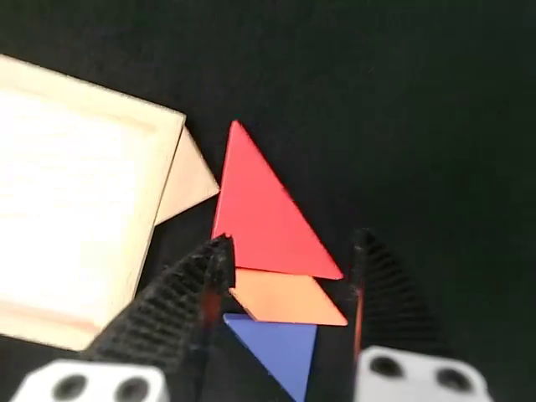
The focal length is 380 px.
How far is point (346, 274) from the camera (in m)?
0.202
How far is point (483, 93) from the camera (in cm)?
20.1
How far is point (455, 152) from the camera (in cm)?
20.2
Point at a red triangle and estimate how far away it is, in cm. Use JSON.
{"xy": [264, 218], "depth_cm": 19.0}
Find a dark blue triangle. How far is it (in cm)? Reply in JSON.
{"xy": [276, 347], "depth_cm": 19.8}
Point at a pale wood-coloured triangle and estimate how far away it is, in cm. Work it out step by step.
Pixel: (188, 180)
Endpoints: (168, 175), (219, 190)
Apparent size = sqrt((219 - 168)^2 + (190 - 175)^2) = 53 px
True size ≈ 2.5 cm
Distance from the camera = focal length * true size / apparent size = 380 * 2.5 / 53 = 17.9 cm
